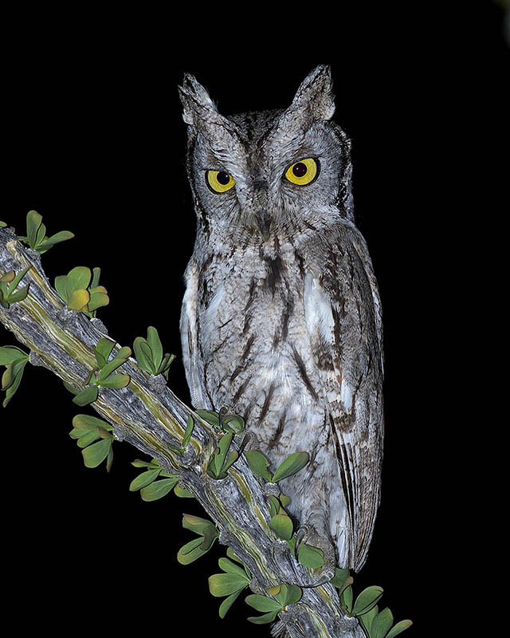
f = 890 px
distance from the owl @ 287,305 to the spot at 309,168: 6 centimeters
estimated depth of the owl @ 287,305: 36 centimeters
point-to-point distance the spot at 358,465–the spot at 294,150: 13 centimeters
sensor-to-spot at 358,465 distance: 37 centimeters
